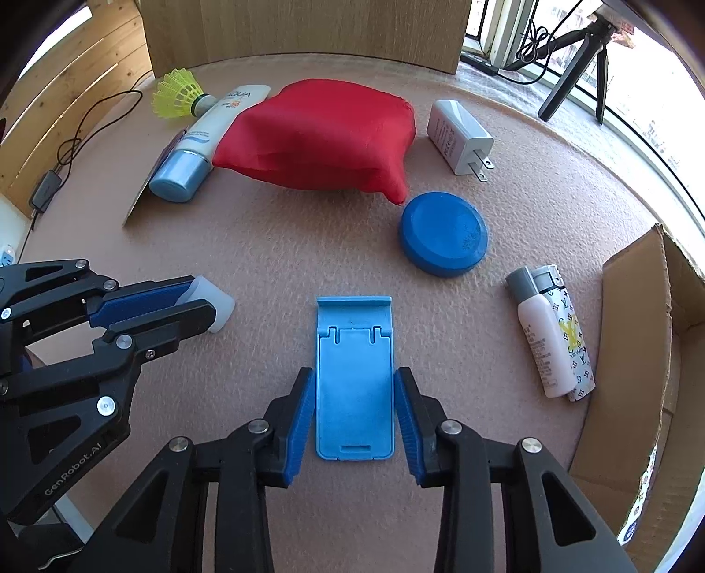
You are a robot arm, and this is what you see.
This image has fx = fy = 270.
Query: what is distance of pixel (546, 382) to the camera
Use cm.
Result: 11.1
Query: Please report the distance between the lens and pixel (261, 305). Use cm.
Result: 13.7
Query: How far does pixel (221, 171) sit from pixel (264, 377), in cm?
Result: 15.2
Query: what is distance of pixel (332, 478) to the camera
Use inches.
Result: 4.4
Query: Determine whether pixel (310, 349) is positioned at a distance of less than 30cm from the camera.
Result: Yes
